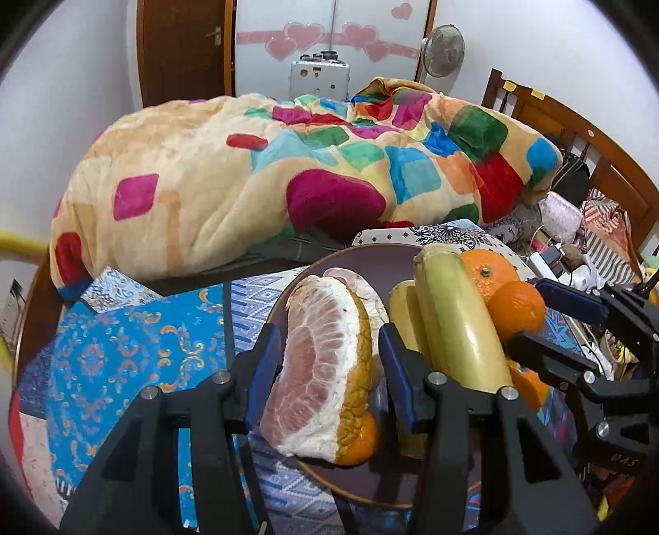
At which pixel can you see a small orange, and how far away, in cm? Answer: <362, 440>, 9.5 cm
Is pixel <322, 409> further back in the scene than pixel <352, 268>? Reply YES or NO. Answer: NO
Say the depth of the dark brown plate at pixel <330, 257>. Answer: The camera sees the dark brown plate at pixel <330, 257> at a depth of 19.2 cm.
Locate a pomelo wedge with one point. Answer: <325, 365>
Give the pixel coordinates of a patterned blue cloth. Answer: <135, 340>
How far into the scene is pixel <399, 95>, counting from the camera? Answer: Along the camera's viewing axis, pixel <399, 95> is 68.3 cm out.
